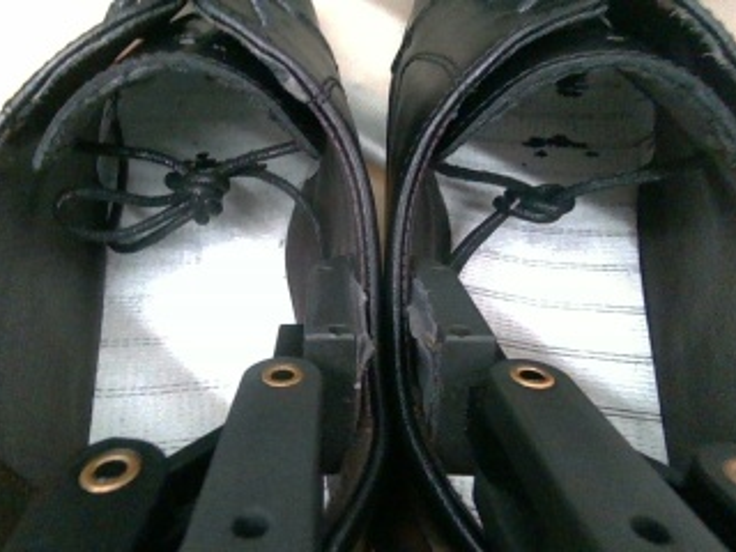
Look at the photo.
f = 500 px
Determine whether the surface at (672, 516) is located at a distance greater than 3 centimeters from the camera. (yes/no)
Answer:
yes
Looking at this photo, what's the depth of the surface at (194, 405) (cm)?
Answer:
18.6
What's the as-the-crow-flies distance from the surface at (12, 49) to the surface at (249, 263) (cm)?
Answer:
19.6
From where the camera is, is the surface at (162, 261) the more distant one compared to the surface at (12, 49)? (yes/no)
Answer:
no
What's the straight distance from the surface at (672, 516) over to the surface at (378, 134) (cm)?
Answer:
21.0
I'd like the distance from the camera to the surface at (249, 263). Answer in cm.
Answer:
20.6
